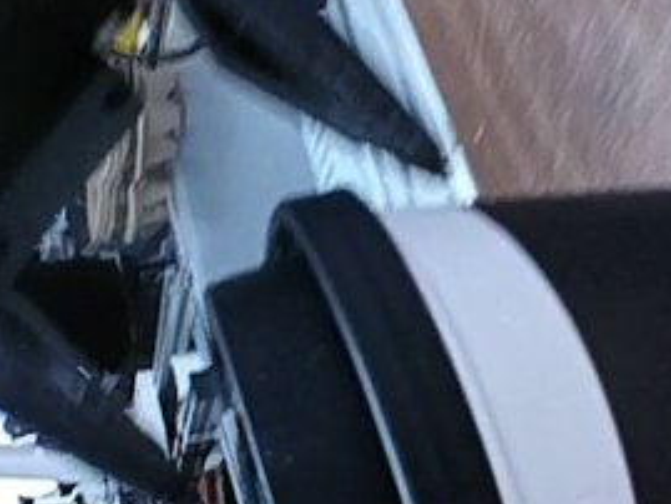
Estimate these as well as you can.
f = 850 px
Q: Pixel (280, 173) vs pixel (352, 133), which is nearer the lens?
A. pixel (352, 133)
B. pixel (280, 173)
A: A
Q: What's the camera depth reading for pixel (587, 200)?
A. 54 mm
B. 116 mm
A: B
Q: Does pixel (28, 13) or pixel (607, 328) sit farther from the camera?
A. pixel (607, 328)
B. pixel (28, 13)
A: B
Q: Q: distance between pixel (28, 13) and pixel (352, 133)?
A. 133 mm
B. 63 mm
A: B
